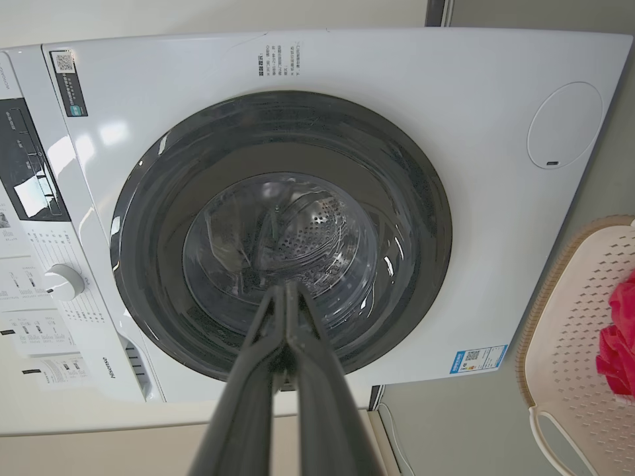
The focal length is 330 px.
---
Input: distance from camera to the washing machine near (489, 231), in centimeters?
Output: 49.7 centimetres
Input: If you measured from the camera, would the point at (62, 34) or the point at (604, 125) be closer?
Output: the point at (604, 125)
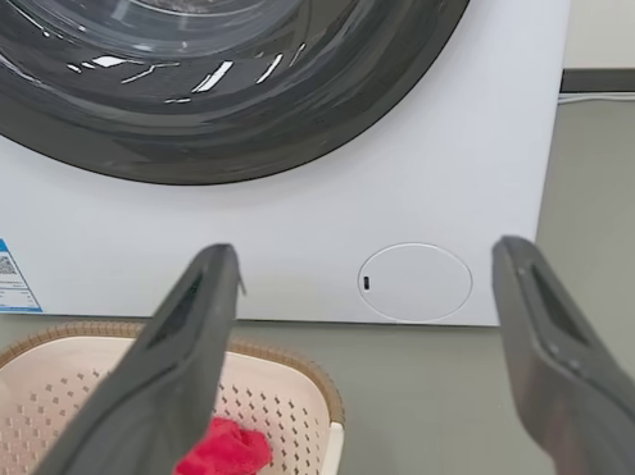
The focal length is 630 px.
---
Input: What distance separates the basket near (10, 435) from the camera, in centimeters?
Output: 52.4 centimetres
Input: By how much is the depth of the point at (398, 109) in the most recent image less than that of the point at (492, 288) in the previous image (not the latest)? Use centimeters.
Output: 8.7 centimetres
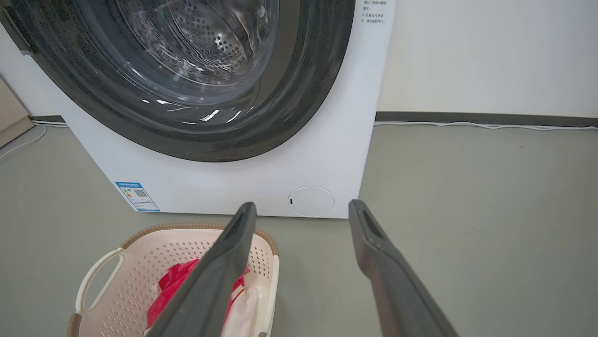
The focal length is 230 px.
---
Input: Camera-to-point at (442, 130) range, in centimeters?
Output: 83.8 centimetres
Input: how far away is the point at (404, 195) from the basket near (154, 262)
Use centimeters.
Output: 61.1 centimetres
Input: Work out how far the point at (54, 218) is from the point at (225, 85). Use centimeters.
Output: 72.6 centimetres
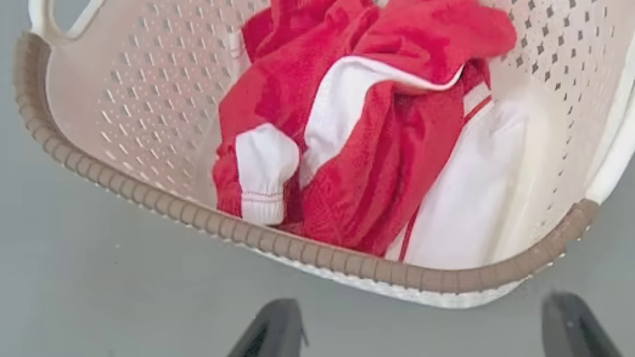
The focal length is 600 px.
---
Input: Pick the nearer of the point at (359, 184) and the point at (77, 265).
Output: the point at (359, 184)
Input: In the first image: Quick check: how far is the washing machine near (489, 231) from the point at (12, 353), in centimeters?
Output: 128.0 centimetres
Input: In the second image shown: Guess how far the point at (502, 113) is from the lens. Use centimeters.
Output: 46.4 centimetres
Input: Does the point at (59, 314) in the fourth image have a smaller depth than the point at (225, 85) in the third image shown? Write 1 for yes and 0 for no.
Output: 0
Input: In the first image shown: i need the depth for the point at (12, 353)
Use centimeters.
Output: 86.8 centimetres
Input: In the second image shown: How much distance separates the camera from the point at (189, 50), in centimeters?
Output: 46.6 centimetres
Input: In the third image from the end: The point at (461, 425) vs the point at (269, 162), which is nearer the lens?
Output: the point at (269, 162)
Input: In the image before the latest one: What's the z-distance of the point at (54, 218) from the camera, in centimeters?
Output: 64.9 centimetres
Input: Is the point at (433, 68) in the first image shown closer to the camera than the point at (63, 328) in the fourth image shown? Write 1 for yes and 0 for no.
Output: 1
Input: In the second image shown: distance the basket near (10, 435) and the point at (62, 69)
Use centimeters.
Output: 28.8 centimetres
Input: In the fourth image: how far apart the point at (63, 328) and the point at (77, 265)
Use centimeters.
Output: 4.5 centimetres
